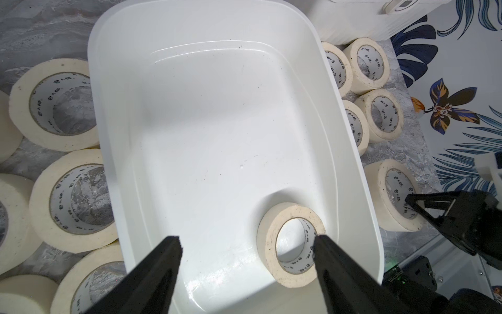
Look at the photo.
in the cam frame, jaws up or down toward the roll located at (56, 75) up
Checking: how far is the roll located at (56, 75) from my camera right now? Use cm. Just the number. 22.8
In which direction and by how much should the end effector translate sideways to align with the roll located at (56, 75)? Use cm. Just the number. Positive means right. -24.9
